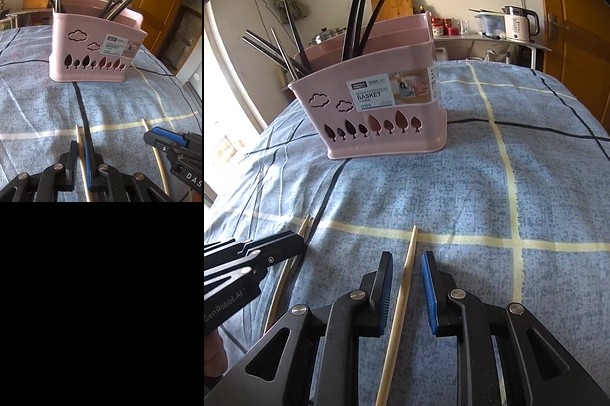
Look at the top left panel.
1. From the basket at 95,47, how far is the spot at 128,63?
~3 inches
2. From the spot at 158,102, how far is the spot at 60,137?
~8 inches
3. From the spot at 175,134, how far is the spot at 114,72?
~6 inches
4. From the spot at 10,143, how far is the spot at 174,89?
~16 inches
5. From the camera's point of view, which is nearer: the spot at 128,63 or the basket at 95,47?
The basket at 95,47 is nearer.
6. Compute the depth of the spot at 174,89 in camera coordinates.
12 inches, roughly.
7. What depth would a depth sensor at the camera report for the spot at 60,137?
Maybe 5 inches.
